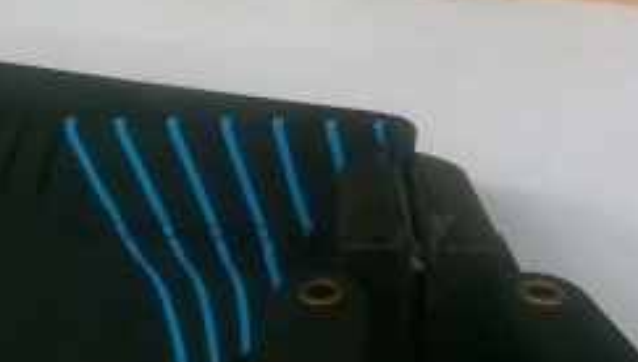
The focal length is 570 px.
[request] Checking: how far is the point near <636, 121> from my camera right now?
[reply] About 187 mm.
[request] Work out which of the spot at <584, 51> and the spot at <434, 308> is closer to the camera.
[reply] The spot at <434, 308>.
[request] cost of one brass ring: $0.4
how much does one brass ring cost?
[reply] $0.4
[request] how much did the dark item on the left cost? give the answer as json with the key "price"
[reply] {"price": "can't tell from the photo"}
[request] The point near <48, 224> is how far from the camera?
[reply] About 186 mm.
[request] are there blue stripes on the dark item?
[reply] yes, there are
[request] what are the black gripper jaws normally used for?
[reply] they're used for grabbing and holding things.
